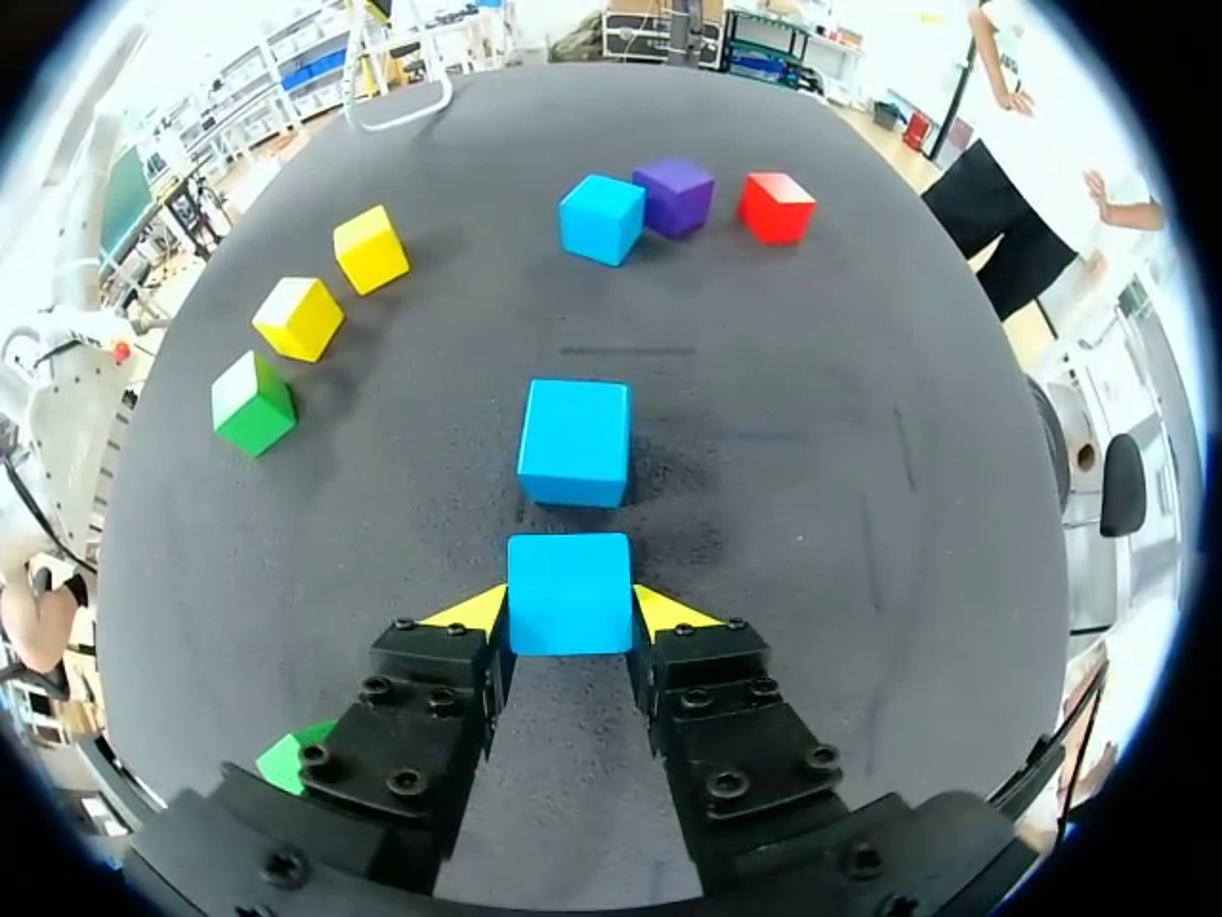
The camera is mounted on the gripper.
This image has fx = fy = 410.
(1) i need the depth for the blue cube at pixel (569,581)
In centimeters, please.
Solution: ~9.5 cm.
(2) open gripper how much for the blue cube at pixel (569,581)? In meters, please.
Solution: ~0.030 m.
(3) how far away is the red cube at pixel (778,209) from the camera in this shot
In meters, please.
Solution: ~0.164 m.
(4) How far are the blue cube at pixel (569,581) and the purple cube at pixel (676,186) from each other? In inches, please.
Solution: ~6.9 in.
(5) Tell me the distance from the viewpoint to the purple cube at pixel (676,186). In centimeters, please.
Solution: ~16.1 cm.
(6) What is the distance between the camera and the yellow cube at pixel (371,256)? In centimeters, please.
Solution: ~16.2 cm.
